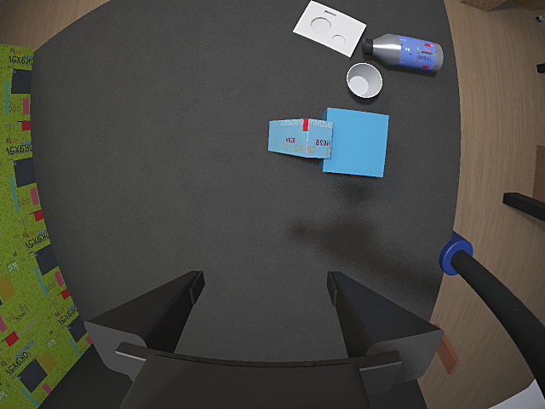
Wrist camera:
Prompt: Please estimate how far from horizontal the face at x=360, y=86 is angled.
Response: approx. 0 deg

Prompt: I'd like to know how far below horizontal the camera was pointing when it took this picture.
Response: approx. 73 deg

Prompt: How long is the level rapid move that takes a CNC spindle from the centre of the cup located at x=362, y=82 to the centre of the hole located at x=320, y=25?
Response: approx. 13.1cm

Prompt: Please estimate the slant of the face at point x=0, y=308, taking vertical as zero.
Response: approx. 0 deg

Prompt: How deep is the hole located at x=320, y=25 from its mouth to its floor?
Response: approx. 0.6cm

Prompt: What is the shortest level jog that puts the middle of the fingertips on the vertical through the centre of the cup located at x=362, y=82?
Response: approx. 21.4cm

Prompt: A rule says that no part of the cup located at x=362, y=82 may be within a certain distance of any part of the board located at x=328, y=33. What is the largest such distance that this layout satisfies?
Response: approx. 3.0cm

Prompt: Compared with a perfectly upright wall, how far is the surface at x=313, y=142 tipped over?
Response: approx. 57 deg

